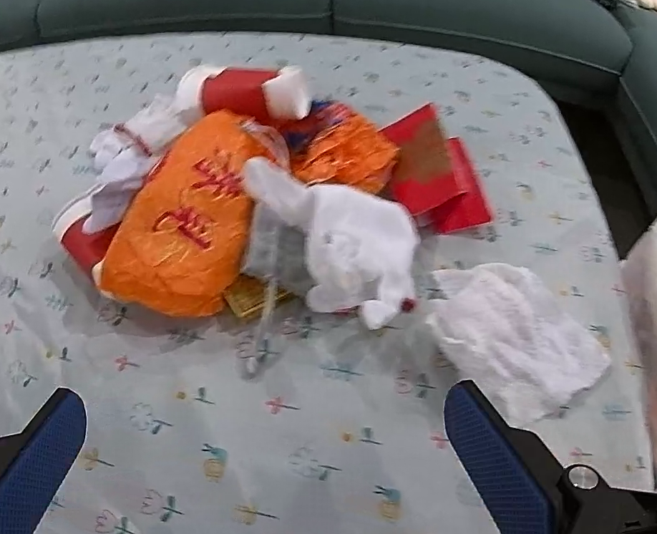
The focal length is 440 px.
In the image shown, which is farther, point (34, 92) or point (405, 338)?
point (34, 92)

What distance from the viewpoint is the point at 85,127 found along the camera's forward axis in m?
0.368

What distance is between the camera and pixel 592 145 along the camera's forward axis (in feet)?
3.558

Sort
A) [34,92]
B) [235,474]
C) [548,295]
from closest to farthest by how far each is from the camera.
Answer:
[235,474], [548,295], [34,92]

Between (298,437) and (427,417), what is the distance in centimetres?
7.5

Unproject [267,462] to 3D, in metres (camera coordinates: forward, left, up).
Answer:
(0.221, 0.030, -0.106)

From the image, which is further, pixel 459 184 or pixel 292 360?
pixel 459 184

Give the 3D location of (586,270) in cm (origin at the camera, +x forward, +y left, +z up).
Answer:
(30.4, -20.4, -0.3)

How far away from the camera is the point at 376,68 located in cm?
43.6

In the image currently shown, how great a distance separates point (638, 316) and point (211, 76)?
37.5 centimetres

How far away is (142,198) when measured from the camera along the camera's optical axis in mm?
233

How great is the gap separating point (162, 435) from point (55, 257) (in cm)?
16.2

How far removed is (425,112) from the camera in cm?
32.1

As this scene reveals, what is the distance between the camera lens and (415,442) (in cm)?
23.2

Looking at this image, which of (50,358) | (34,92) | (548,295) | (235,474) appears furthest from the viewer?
(34,92)

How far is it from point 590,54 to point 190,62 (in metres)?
0.848

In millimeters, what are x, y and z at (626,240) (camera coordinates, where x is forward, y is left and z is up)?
(912, -747, 59)

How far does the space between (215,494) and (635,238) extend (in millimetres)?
1118

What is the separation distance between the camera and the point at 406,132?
326mm

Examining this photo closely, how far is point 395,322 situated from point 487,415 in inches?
6.85

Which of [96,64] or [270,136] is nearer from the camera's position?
[270,136]

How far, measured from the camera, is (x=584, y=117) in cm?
111.8

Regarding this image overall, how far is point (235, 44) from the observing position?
0.456 metres
